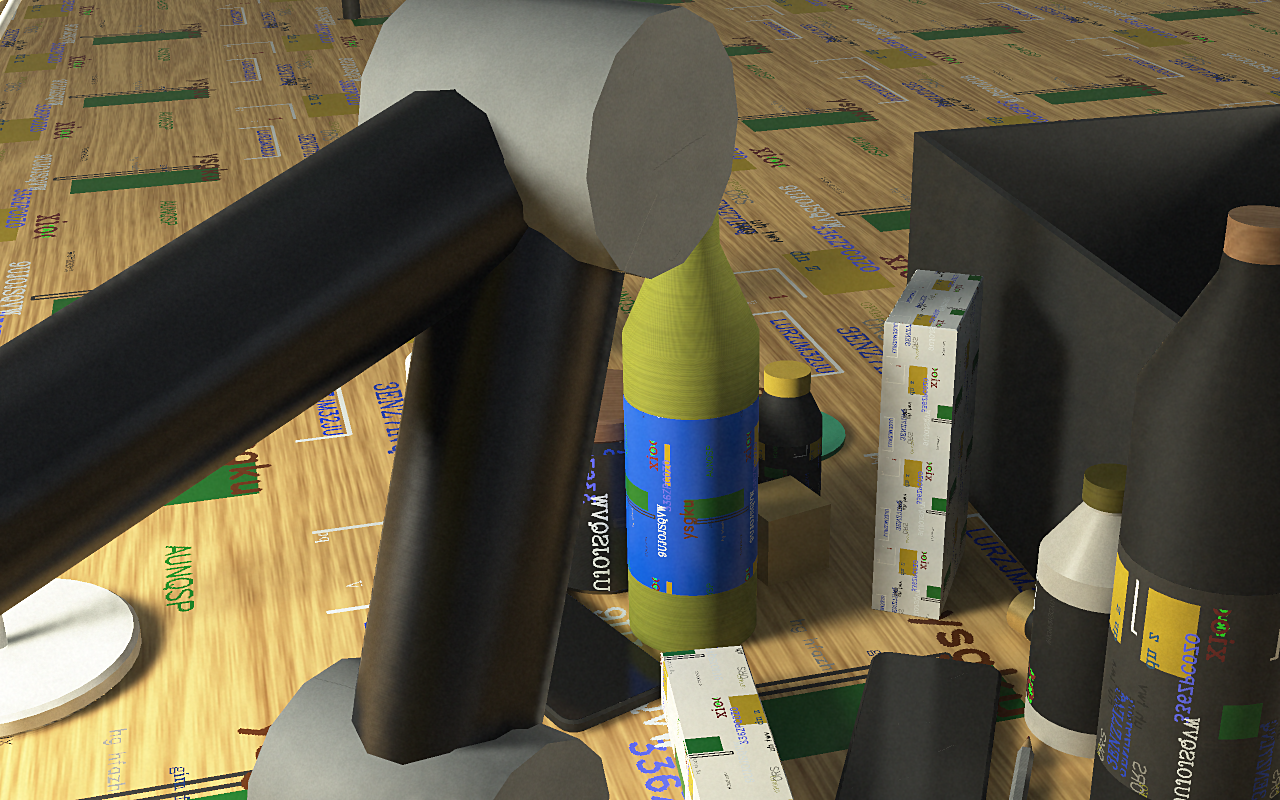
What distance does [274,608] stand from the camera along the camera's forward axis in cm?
102.2

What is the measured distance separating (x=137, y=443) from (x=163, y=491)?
0.023 metres

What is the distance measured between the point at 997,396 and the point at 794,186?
0.763 m

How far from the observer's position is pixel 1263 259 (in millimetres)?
687

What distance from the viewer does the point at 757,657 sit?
0.962 metres

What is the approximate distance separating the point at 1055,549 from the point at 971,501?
0.277 metres

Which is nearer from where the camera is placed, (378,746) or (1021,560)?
(378,746)

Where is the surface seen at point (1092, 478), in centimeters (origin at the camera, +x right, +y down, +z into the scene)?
(22.7, 3.9, 83.8)

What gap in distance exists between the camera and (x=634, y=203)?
54.0 cm

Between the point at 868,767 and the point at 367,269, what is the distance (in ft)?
1.486

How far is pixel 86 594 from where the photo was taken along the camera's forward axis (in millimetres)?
1014

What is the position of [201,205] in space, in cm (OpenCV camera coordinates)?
(-46.3, -20.6, 176.9)

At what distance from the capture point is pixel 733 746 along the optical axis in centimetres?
82.9

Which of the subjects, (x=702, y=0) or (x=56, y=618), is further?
(x=702, y=0)

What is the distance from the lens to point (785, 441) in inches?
41.89

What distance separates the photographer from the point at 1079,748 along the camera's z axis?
2.853 feet

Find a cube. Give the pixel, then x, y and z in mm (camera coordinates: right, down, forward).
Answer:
(791, 531), at (93, 81, 1027)

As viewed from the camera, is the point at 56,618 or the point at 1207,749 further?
the point at 56,618

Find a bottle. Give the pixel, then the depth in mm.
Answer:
(692,455), 912 mm
